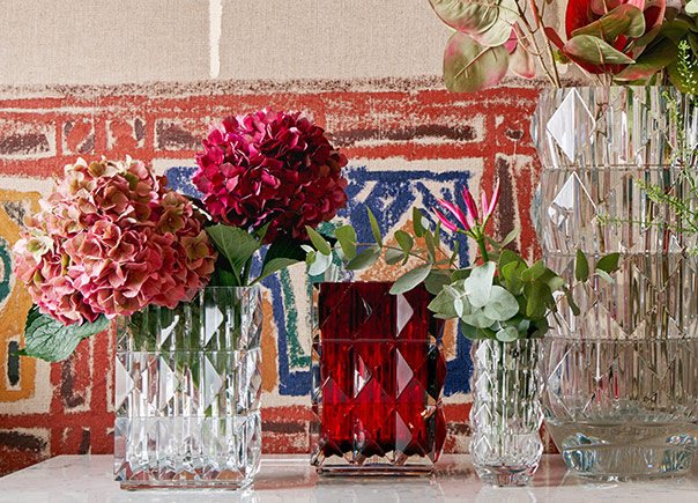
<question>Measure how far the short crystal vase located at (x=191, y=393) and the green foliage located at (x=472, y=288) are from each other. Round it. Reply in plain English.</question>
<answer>The distance of the short crystal vase located at (x=191, y=393) from the green foliage located at (x=472, y=288) is about 1 ft.</answer>
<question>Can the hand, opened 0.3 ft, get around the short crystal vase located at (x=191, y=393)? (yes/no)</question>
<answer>no</answer>
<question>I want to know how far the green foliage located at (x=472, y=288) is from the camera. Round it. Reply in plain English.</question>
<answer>Seen from the camera, the green foliage located at (x=472, y=288) lies at a depth of 4 ft.</answer>
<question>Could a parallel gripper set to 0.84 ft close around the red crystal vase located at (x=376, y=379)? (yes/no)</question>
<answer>yes</answer>
